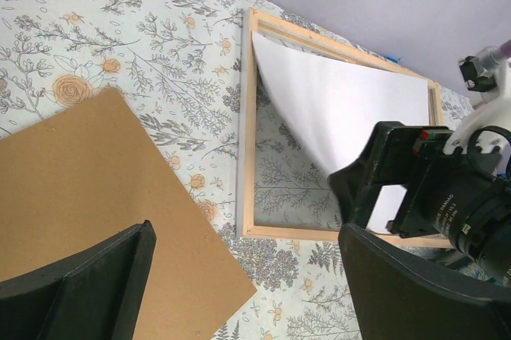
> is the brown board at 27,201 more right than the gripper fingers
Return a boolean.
false
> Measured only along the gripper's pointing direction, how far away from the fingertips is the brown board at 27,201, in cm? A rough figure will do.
approx. 11 cm
